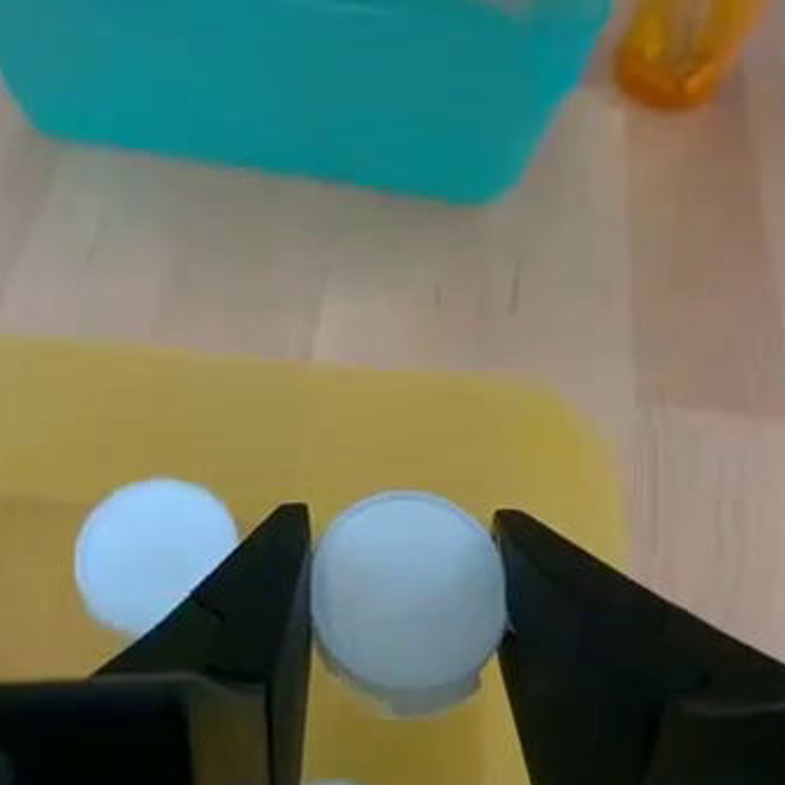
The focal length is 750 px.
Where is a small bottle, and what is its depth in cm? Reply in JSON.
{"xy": [684, 42], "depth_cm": 25.2}
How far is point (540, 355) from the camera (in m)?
0.224
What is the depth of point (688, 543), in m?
0.198
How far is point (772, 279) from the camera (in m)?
0.243
